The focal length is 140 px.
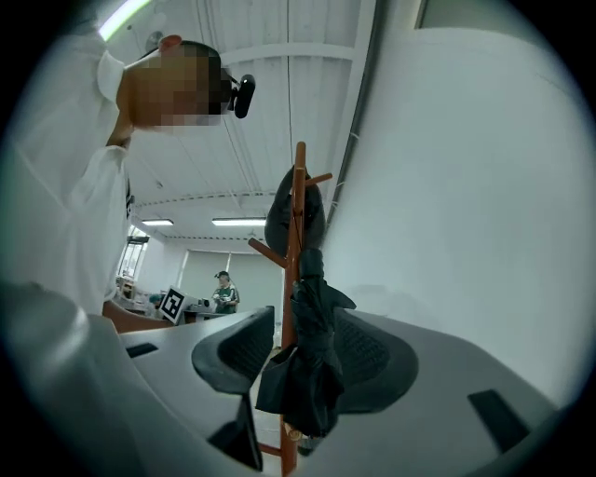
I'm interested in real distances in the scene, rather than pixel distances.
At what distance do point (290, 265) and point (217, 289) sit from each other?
10.256ft

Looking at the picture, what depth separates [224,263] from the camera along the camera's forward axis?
4113 mm

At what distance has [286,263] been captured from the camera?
0.827 feet

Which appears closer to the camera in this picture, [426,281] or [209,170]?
[426,281]

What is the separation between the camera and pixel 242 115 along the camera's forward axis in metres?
0.253

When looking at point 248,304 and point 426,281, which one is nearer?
point 426,281

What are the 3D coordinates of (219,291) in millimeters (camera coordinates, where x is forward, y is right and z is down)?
(2612, -1679, 1106)

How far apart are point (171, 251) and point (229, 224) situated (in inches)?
145.80

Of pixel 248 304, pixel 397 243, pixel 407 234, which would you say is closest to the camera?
pixel 407 234

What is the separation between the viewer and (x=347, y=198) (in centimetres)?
165.9

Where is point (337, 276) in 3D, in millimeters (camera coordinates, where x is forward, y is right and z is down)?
(1958, 548, 548)

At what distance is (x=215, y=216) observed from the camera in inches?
119.17

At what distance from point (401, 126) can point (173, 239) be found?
6.519 m

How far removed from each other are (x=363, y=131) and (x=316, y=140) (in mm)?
575

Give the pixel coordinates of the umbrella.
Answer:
(307, 362)

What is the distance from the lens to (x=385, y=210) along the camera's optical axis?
826 millimetres

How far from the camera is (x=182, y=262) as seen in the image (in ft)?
13.156

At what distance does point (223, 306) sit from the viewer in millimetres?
2499
